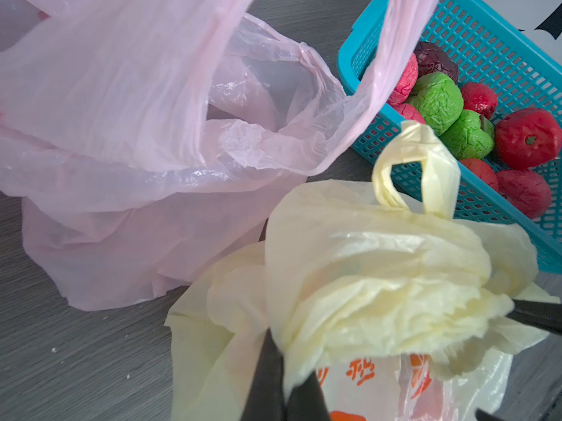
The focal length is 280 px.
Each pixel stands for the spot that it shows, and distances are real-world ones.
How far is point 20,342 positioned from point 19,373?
0.019m

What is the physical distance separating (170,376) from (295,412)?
0.208 m

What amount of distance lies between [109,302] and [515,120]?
18.68 inches

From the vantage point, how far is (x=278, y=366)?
77mm

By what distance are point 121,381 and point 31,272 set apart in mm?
107

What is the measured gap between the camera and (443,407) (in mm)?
153

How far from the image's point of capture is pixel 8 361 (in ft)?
0.665

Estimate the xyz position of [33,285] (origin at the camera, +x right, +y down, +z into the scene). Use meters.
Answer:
(-0.194, 0.054, 0.217)

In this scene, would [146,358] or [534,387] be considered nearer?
[146,358]

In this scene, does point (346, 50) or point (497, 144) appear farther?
point (497, 144)

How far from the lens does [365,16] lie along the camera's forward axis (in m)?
0.263

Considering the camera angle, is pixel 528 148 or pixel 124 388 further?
pixel 528 148

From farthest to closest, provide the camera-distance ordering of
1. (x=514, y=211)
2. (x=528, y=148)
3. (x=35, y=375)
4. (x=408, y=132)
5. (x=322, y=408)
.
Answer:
(x=528, y=148), (x=514, y=211), (x=35, y=375), (x=408, y=132), (x=322, y=408)

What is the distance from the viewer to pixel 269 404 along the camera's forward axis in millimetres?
65

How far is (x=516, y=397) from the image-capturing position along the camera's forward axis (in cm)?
32.1

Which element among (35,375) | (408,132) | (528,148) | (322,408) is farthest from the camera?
(528,148)

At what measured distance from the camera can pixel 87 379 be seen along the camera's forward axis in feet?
0.703

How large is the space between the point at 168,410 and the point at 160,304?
0.074 meters

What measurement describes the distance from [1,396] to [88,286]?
79mm

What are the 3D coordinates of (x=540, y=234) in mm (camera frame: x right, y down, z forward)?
(233, 19, 252)

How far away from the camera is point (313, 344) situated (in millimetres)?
78

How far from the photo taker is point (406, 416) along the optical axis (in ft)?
0.471

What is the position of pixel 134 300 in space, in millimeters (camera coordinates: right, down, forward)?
(-124, 71, 236)
